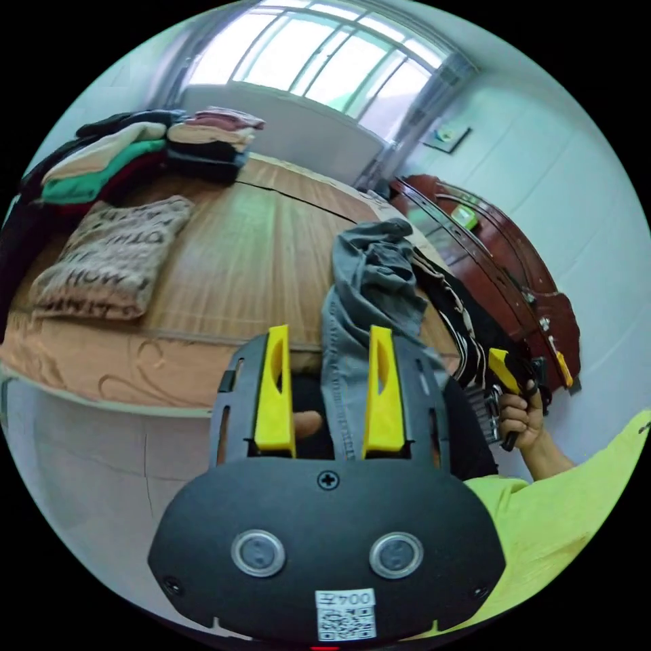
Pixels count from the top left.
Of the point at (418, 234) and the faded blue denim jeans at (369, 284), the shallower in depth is the faded blue denim jeans at (369, 284).
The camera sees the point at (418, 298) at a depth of 0.605m.
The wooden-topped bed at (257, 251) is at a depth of 0.449m.
